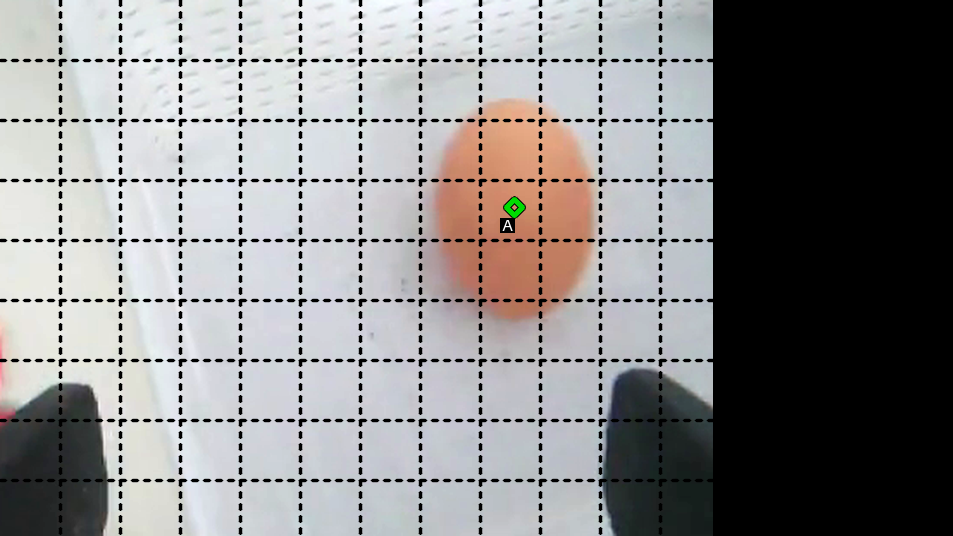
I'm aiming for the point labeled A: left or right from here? Right, judging by the image.
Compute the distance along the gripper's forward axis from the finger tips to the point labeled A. The point labeled A is 10.3 cm ahead.
